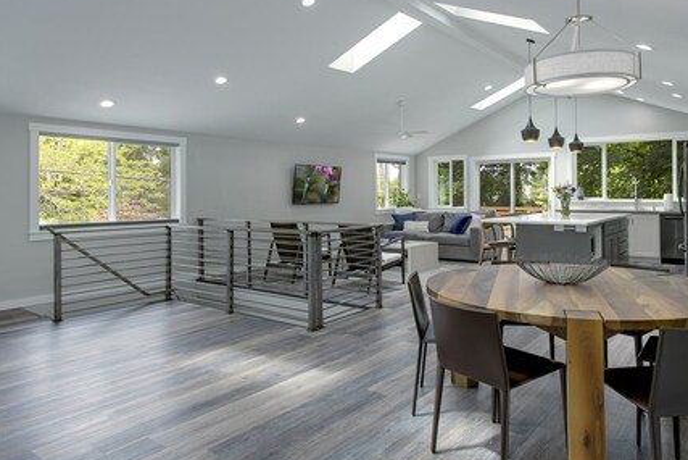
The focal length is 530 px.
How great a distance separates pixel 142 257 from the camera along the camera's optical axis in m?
6.74

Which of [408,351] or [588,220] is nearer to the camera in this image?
[408,351]

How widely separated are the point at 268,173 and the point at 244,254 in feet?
4.53

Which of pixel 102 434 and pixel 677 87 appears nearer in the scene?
pixel 102 434

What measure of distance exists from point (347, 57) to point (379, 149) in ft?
12.4

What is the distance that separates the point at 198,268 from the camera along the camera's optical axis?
6924 mm

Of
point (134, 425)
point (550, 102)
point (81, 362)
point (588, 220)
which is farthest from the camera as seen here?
point (550, 102)

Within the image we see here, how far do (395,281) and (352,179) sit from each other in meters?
3.13

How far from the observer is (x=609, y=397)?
116 inches

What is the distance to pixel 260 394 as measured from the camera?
10.7ft

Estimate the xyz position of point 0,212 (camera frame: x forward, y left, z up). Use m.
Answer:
(5.64, 3.48, 0.20)

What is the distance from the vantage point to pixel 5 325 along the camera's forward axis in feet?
16.7

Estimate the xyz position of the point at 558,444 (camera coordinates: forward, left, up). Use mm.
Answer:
(2498, -1020, -1010)

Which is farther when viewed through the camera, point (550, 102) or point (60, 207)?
point (550, 102)

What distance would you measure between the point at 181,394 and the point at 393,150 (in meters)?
8.03

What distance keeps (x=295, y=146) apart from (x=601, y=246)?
4932 millimetres

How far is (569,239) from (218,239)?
4606 millimetres

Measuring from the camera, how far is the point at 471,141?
10.5 meters

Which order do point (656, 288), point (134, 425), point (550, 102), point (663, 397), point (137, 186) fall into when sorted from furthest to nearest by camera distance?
point (550, 102) → point (137, 186) → point (134, 425) → point (656, 288) → point (663, 397)

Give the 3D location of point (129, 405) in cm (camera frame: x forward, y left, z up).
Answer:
(317, 121, -99)

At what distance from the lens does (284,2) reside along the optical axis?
4775mm

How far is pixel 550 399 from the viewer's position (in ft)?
9.95

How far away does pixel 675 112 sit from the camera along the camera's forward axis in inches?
324
